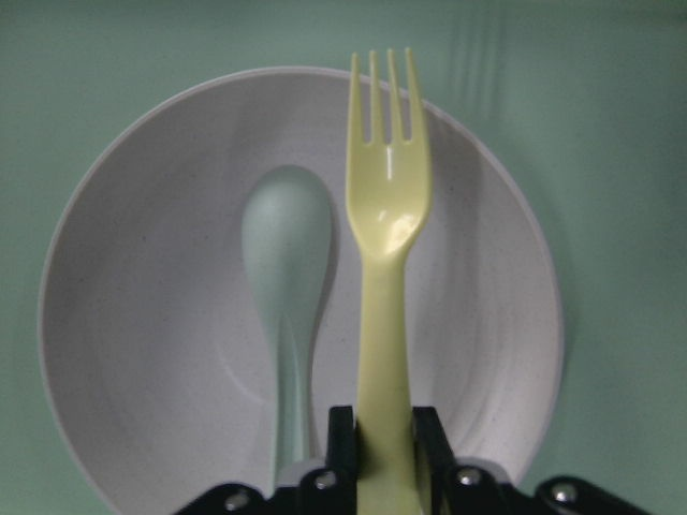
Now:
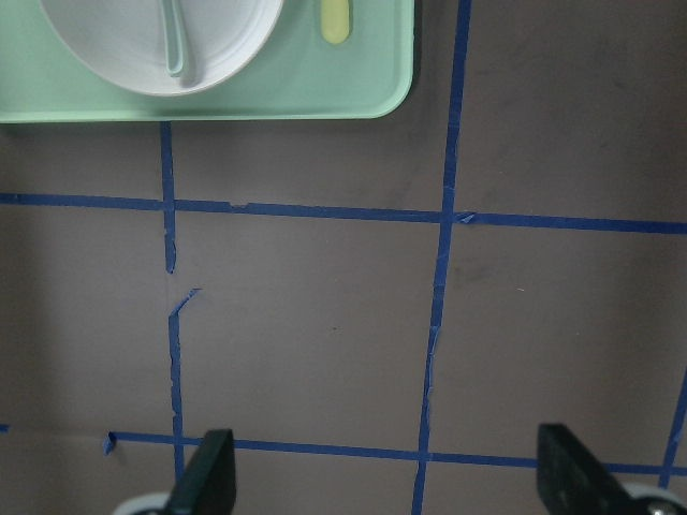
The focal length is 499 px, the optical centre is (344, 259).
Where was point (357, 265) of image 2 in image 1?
out of view
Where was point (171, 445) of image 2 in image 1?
out of view
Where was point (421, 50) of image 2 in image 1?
out of view
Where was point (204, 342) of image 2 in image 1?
out of view
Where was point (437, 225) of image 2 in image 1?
out of view
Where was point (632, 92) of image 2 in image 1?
out of view
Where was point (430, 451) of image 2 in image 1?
out of view
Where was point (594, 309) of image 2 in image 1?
out of view
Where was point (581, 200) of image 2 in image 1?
out of view
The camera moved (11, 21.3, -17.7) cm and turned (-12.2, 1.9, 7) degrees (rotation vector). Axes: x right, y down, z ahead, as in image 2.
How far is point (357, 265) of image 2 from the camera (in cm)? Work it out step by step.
Same point in image 1: out of view, so can't triangulate
Depth ~ 44.2 cm
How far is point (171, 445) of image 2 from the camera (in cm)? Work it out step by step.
Same point in image 1: out of view, so can't triangulate
Depth ~ 49.6 cm
